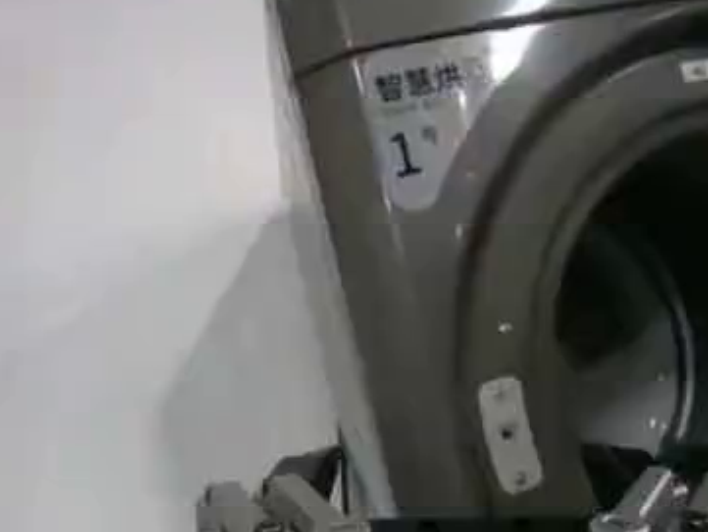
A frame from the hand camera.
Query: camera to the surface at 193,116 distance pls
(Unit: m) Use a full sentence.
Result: The camera sees the surface at 193,116 at a depth of 1.25 m.
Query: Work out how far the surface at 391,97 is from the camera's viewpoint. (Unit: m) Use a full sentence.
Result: By my estimate, the surface at 391,97 is 0.48 m from the camera.
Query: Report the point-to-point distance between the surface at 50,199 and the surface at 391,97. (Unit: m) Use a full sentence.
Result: The distance from the surface at 50,199 to the surface at 391,97 is 0.91 m.
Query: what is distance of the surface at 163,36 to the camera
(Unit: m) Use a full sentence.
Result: From where the picture was taken, the surface at 163,36 is about 1.27 m away.
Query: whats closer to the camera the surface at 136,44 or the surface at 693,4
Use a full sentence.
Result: When the surface at 136,44 and the surface at 693,4 are compared by distance to the camera, the closer is the surface at 693,4.
